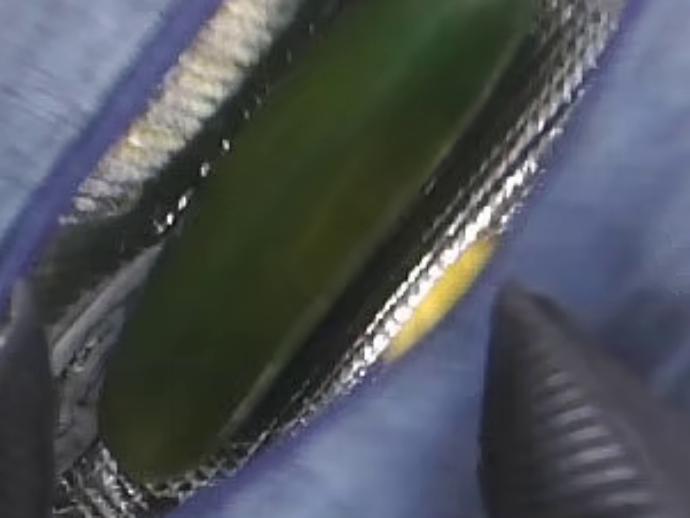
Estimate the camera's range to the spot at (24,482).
It's about 107 millimeters away.
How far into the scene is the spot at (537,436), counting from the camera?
Maybe 104 millimeters.
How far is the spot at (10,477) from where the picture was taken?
Maybe 102 millimeters.
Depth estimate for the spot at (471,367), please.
The depth is 142 millimeters.
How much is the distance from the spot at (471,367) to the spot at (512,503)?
Approximately 30 millimeters.
